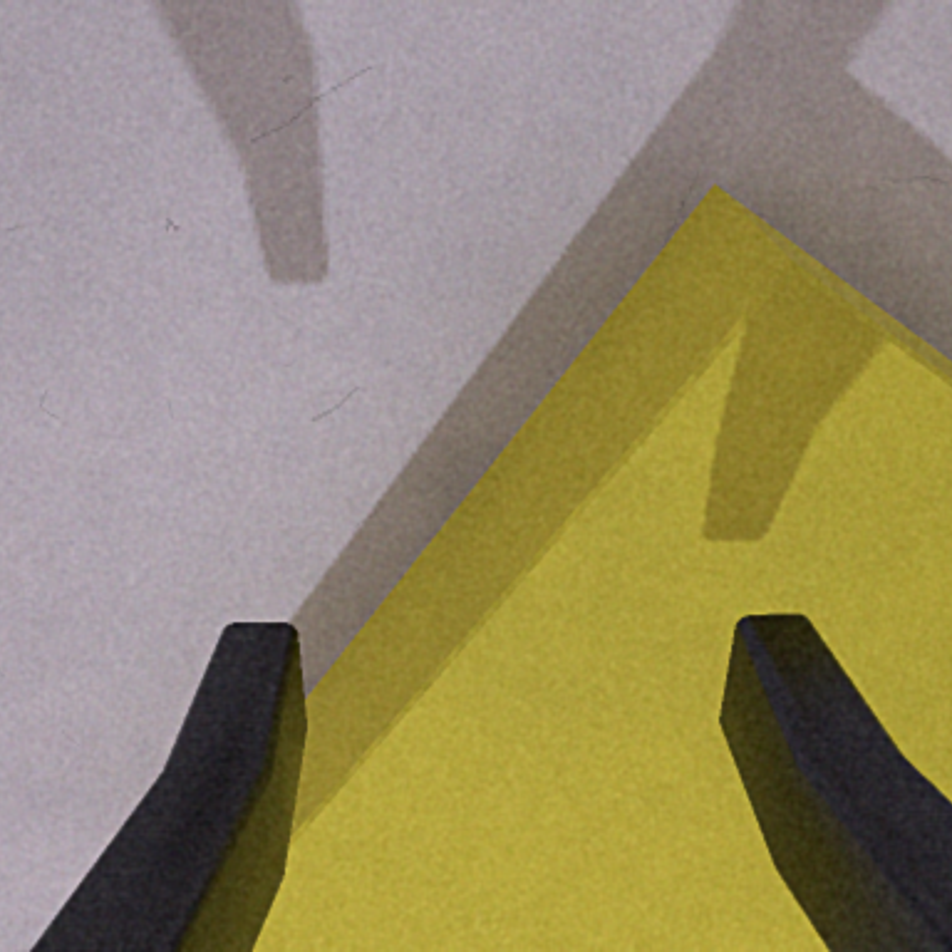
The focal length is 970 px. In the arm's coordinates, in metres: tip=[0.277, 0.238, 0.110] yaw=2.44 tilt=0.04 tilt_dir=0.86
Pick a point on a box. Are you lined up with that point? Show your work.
Box: pixel (623, 593)
Where the gripper would land: (489, 445)
Offset right in the image ≈ 0.018 m
Offset up in the image ≈ -0.003 m
Image right, in the arm's axes = (cos(yaw), sin(yaw)) = (cos(2.44), sin(2.44)) = (-0.764, 0.645)
Image up, in the arm's axes = (-sin(yaw), cos(yaw)) = (-0.645, -0.764)
Move = offset right × image right + offset up × image up = 0.018 × (-0.764, 0.645) + (-0.003) × (-0.645, -0.764) = (-0.012, 0.014) m
New position = tip + move = (0.277, 0.238) + (-0.012, 0.014) = (0.265, 0.252) m
Length of the move = √((-0.012)² + 0.014²) = 0.018 m
Lined up (within 0.02 m)? 0.018 < 0.02, so yes
